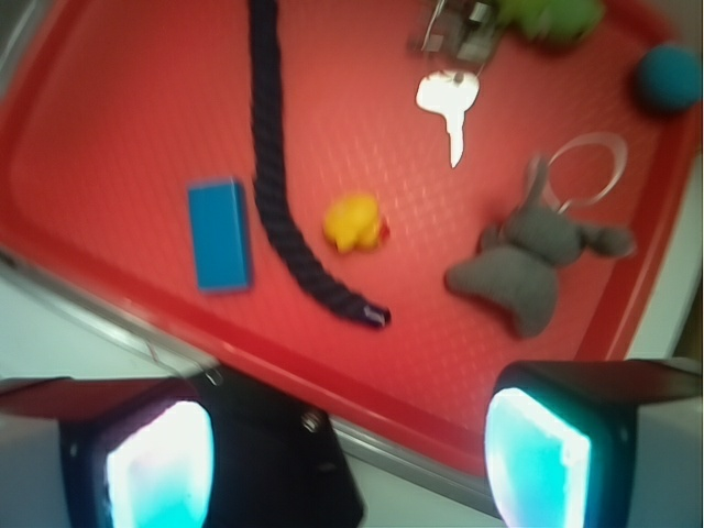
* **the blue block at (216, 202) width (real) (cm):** 3.3
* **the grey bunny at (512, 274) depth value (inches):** 6.9
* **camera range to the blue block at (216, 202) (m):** 0.209
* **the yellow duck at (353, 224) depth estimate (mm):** 188
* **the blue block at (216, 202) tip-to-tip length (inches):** 2.5
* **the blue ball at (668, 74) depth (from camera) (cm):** 17.2
